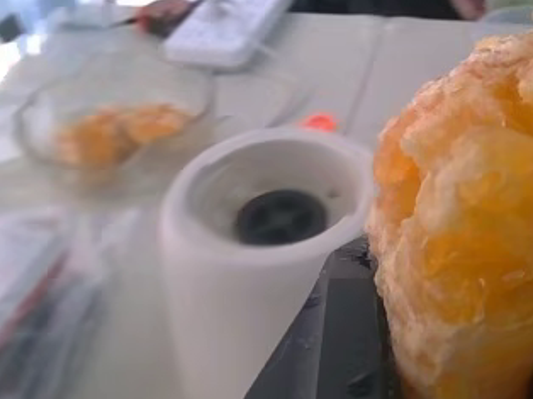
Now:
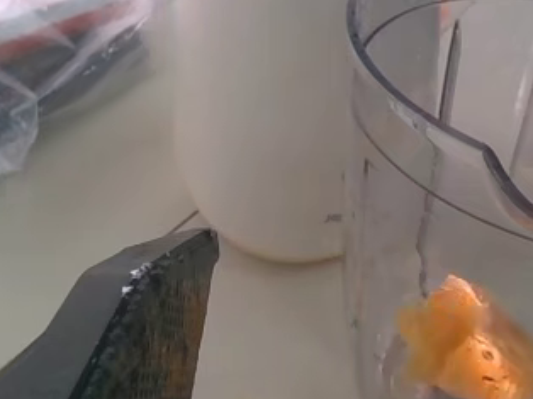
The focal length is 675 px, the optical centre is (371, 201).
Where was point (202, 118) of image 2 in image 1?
[227, 397]
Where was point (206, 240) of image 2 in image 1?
on the gripper
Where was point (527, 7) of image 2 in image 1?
hidden
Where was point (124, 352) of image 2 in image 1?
on the gripper
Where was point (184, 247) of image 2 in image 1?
on the gripper
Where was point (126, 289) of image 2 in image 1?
on the gripper
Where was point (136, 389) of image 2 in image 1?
on the gripper
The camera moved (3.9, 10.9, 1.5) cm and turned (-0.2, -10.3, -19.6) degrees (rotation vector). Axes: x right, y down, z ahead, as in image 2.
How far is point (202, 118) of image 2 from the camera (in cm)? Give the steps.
In image 1: (227, 397)
Lens distortion: small
With the camera's turn undone = (227, 397) rotated by (0.2, 10.3, 19.6) degrees = (293, 351)
Disparity in y = 351 - 118 = 233 px
Pixels from centre = 351 - 201 = 150 px
Depth = (focal length * move down - pixels from centre * move ahead) / disparity = (675 * 10.9 - 150 * 1.5) / 233 = (7357.5 - 225) / 233 = 7132.5 / 233 = 30.6 cm
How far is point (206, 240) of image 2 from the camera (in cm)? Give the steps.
In image 1: it moves with the camera, so can't triangulate
Estimated depth: about 9.6 cm
